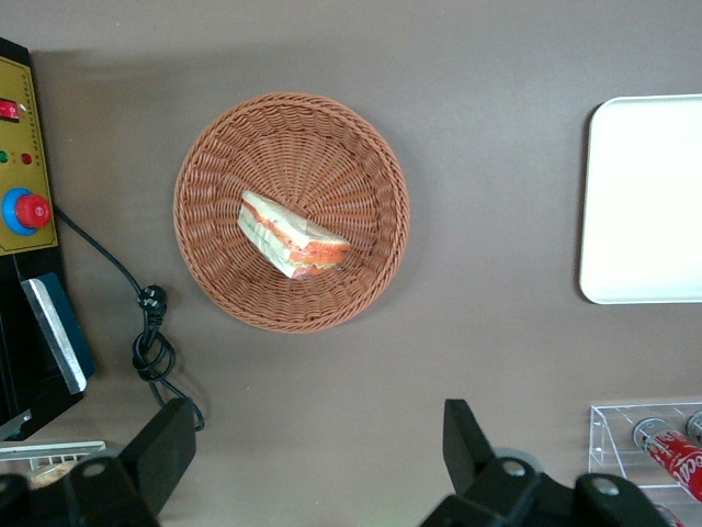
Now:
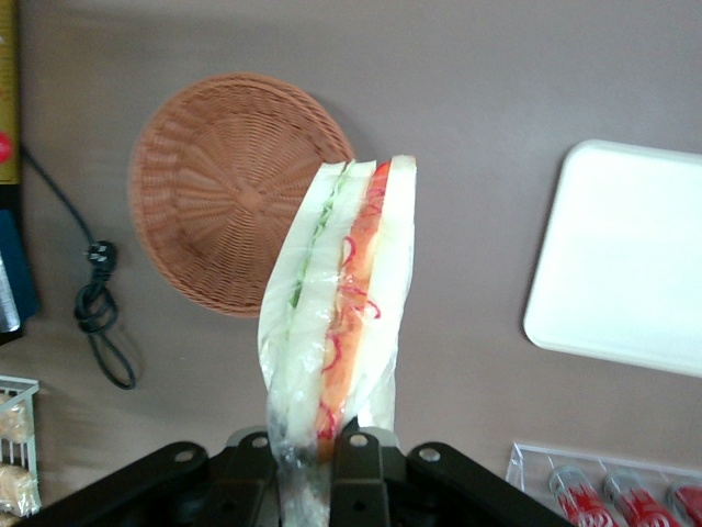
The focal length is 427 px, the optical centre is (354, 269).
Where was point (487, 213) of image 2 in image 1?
[525, 185]
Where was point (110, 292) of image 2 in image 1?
[165, 336]
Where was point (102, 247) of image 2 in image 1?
[151, 292]
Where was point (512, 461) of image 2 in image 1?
[594, 424]
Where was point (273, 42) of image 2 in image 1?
[290, 61]
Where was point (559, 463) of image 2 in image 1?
[638, 418]
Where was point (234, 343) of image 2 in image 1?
[298, 362]
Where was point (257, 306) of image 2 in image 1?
[320, 319]
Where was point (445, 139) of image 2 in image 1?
[472, 123]
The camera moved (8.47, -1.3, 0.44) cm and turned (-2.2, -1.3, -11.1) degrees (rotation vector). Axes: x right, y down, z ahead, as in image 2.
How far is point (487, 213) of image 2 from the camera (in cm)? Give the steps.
In image 1: (525, 185)
Lens distortion: small
Corrected for the turn = (525, 185) rotated by (2.2, 1.3, 11.1) degrees = (552, 203)
Shift in x = 552 - 487 = 65 px
Pixels from centre = 552 - 354 = 198 px
Depth = (focal length × move right - pixels from centre × move ahead) / shift = (427 × 8.47 - 198 × 0.44) / 65 = (3616.69 - 87.12) / 65 = 3529.57 / 65 = 54.3 cm
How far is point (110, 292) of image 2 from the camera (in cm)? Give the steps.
In image 1: (165, 336)
Lens distortion: small
Corrected for the turn = (165, 336) rotated by (2.2, 1.3, 11.1) degrees = (169, 283)
Shift in x = 169 - 110 = 59 px
Pixels from centre = 169 - 354 = -185 px
Depth = (focal length × move right - pixels from centre × move ahead) / shift = (427 × 8.47 - (-185) × 0.44) / 59 = (3616.69 - (-81.4)) / 59 = 3698.09 / 59 = 62.7 cm
